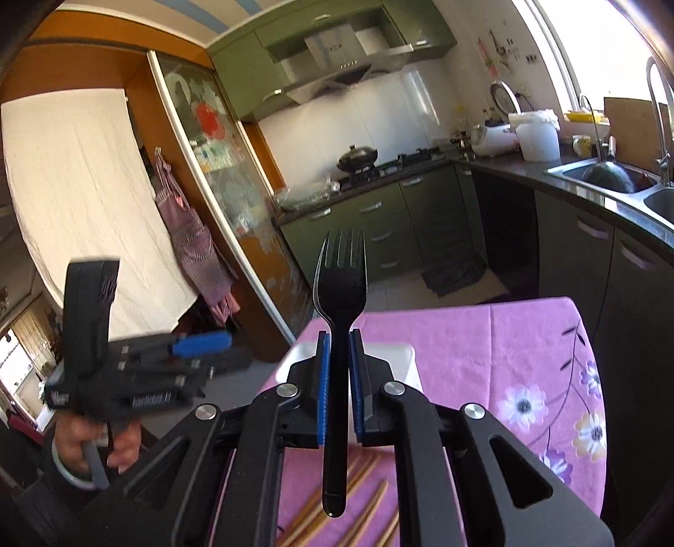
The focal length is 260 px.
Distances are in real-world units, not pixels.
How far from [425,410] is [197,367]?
5.99 inches

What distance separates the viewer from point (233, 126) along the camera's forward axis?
61.48 inches

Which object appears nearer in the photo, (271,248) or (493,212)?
(493,212)

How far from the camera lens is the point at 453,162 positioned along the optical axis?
4.664 ft

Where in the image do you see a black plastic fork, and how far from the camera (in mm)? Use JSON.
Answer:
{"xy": [340, 294], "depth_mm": 127}

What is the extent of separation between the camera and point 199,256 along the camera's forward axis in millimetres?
1231

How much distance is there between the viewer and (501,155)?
1052 millimetres

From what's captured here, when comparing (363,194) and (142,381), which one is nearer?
(142,381)

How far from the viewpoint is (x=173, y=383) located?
128 mm

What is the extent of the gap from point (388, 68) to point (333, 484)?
7.344ft

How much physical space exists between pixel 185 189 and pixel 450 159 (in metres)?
1.584

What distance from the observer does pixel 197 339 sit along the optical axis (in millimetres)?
218

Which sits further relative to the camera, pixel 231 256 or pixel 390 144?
pixel 390 144

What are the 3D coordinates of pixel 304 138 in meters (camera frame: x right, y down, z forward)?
(-0.253, -1.172, 1.950)

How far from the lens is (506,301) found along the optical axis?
1.295 meters

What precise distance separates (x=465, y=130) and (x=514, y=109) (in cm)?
70.2

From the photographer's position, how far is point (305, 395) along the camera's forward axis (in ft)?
0.265

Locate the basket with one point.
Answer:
(391, 358)

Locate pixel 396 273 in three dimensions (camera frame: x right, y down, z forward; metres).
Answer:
(0.456, -0.033, 1.903)
